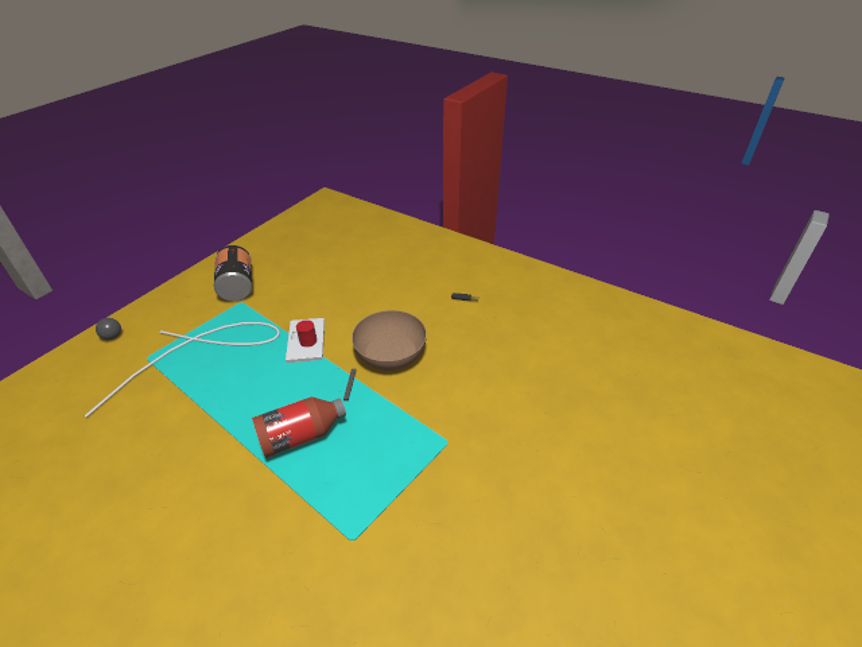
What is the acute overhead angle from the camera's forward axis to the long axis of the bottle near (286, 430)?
65°
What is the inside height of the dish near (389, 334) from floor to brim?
4 centimetres
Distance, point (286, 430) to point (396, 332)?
31 centimetres
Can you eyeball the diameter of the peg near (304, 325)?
3 centimetres
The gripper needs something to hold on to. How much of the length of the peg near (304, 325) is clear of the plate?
4 centimetres
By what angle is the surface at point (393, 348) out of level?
0°
